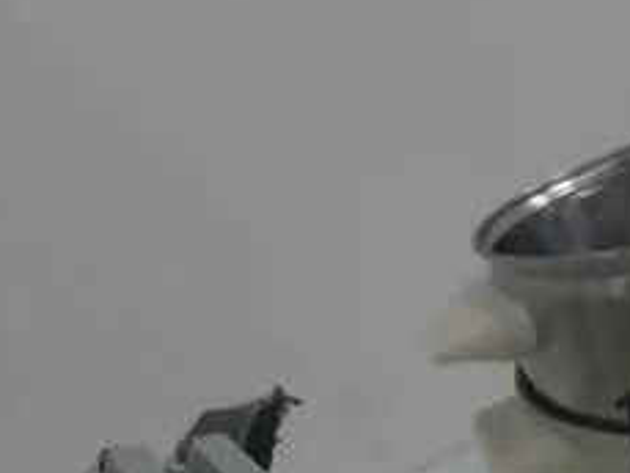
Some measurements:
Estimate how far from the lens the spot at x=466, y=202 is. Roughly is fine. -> 29 in
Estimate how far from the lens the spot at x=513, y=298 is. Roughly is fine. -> 14 in
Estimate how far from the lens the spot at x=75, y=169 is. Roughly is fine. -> 27 in
